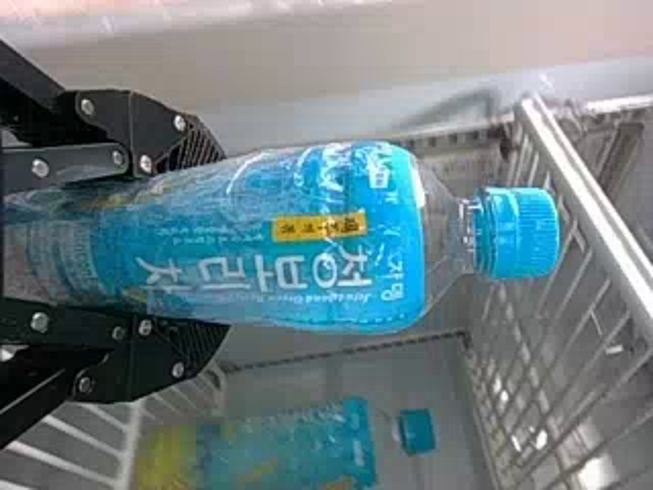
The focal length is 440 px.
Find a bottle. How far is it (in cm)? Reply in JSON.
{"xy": [335, 446], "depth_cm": 29.3}
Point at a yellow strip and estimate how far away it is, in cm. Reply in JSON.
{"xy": [292, 229], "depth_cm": 10.2}
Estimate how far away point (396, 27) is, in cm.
23.2
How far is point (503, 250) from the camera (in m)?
0.105
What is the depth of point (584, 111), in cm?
28.2
